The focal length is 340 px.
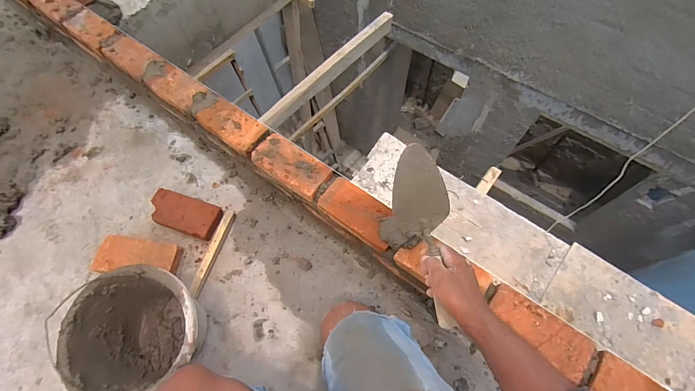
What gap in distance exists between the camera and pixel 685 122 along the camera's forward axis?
2.07m

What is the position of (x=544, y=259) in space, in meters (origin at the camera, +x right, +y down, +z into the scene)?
(0.777, 0.252, 1.326)

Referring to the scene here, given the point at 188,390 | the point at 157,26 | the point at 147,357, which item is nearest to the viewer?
the point at 188,390

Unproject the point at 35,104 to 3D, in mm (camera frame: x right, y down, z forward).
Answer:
(-1005, -294, 1085)

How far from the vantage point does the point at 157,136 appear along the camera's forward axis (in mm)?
1016

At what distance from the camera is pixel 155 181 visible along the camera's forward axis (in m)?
0.95

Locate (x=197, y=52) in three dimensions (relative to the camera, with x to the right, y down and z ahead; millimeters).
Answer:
(-747, -710, 1672)

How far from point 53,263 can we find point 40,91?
0.63m

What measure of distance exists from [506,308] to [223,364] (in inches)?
23.77

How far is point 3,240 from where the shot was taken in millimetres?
870

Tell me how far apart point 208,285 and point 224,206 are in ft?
0.70

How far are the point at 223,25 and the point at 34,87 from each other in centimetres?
86.7

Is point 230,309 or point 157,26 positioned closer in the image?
point 230,309

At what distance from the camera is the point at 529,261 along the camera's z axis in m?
1.33

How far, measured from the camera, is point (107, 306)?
69.3 centimetres

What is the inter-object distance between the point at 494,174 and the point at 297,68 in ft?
5.30

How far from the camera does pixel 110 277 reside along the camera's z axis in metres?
0.65

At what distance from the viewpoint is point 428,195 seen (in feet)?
1.84

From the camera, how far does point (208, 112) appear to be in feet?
2.94

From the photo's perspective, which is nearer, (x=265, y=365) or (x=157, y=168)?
(x=265, y=365)

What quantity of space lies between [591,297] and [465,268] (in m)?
1.07

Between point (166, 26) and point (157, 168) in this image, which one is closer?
point (157, 168)

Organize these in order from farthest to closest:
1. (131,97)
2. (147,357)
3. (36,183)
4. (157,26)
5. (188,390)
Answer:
(157,26)
(131,97)
(36,183)
(147,357)
(188,390)
